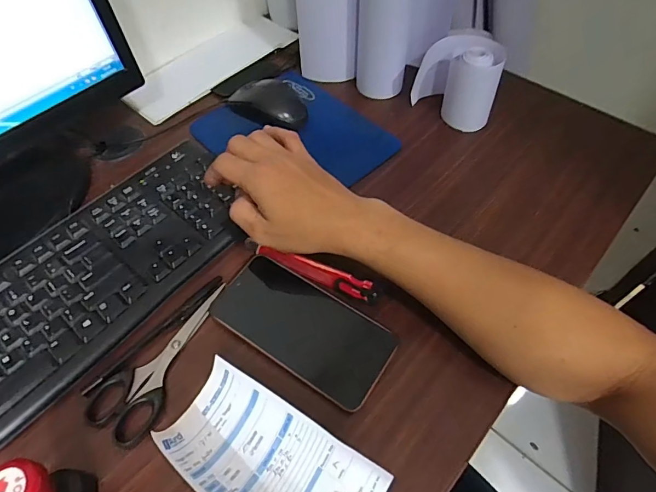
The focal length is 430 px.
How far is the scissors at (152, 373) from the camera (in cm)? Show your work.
Edges: (225, 283), (99, 427)
Physical span parallel to the image plane ≈ 16.6 cm
Apparent span = √((225 − 99)² + (427 − 283)²) = 191 px
Depth = focal length × physical span / apparent span = 430 × 16.6 / 191 = 37.4 cm
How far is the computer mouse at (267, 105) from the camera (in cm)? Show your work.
Edges: (227, 99), (308, 114)
Physical span parallel to the image plane ≈ 10.3 cm
Apparent span = √((308 − 227)² + (114 − 99)²) = 82 px
Depth = focal length × physical span / apparent span = 430 × 10.3 / 82 = 54.0 cm
